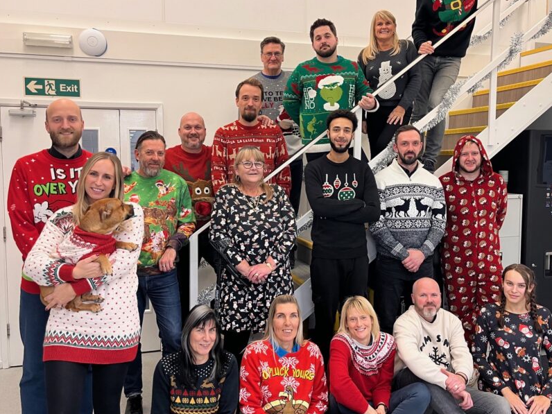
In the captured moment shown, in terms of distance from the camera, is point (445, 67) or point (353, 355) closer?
point (353, 355)

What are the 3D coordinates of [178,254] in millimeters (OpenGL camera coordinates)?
(-541, -265, -2910)

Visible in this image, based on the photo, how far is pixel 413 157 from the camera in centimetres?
308

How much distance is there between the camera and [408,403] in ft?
8.65

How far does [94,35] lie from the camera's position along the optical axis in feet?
12.6

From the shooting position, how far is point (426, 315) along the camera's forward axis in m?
2.82

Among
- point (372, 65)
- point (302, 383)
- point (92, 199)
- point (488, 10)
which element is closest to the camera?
point (92, 199)

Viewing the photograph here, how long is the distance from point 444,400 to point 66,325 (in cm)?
185

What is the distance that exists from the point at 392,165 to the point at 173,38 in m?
2.08

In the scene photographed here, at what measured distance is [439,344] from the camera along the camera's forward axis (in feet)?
9.23

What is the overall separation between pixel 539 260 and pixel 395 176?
170cm

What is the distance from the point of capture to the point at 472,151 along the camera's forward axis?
3199mm

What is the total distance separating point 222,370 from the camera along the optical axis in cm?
243

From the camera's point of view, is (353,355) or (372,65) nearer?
(353,355)

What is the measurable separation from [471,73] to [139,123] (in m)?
3.15

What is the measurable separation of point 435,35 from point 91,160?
266cm

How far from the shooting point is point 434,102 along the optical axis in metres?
3.54

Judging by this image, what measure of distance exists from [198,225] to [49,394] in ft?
4.56

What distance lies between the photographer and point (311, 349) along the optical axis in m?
2.58

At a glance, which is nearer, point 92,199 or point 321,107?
point 92,199

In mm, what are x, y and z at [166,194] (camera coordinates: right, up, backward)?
(-576, 67, -2762)

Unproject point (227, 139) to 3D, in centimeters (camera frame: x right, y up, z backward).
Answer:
(-29, 41, -313)

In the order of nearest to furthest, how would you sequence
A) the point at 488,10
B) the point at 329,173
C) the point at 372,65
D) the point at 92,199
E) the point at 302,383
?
the point at 92,199 → the point at 302,383 → the point at 329,173 → the point at 372,65 → the point at 488,10
